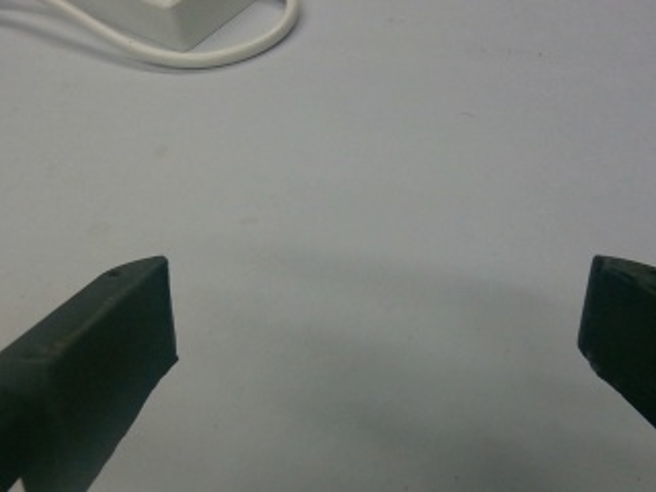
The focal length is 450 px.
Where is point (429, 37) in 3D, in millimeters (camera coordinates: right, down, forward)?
(52, -106, 226)

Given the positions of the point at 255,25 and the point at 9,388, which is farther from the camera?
the point at 255,25

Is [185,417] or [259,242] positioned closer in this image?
[185,417]

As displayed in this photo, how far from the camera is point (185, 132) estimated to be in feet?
0.653

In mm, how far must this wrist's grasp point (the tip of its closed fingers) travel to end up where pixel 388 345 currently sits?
35

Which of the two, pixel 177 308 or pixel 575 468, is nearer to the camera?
pixel 575 468

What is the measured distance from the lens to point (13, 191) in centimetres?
18.7

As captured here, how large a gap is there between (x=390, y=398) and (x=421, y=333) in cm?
2.3

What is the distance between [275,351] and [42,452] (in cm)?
8.2

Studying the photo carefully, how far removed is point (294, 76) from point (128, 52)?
8.7 centimetres

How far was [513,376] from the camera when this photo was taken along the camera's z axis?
0.421 ft

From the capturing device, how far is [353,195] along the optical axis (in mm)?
171

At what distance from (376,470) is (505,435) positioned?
3.6cm

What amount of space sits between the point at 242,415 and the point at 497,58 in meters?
0.194

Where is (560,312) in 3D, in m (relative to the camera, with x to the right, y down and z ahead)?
(0.073, 0.021, 0.138)

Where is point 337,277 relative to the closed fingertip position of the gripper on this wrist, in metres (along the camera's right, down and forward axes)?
(-0.007, 0.004, 0.039)

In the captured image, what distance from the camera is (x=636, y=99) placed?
189 millimetres

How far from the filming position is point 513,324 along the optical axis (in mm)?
137

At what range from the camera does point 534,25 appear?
0.225 meters

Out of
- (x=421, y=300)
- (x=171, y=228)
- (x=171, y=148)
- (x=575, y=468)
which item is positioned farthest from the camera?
(x=171, y=148)

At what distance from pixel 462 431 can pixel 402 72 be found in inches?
6.33

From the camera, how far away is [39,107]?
21.9 cm

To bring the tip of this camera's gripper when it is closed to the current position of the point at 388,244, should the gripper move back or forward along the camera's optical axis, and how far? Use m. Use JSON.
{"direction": "forward", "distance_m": 0.045}

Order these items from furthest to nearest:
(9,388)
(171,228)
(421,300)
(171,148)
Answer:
1. (171,148)
2. (171,228)
3. (421,300)
4. (9,388)

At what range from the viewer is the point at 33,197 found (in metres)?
0.184

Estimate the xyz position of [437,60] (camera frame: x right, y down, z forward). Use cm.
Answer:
(5.3, -9.0, 21.4)

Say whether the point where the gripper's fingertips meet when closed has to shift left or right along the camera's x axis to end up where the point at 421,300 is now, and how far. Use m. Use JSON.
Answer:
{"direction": "right", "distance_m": 0.020}
